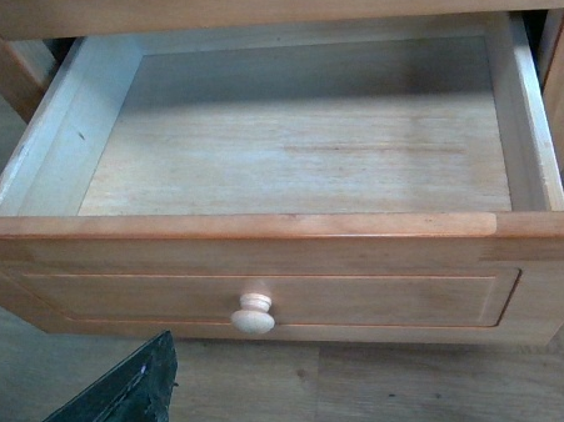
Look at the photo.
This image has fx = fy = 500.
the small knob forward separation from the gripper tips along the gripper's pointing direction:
14.0 centimeters.
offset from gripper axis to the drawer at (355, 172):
Right 1.2 centimeters, down 8.6 centimeters.
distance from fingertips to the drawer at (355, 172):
29.9 centimeters.
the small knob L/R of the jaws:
Left.
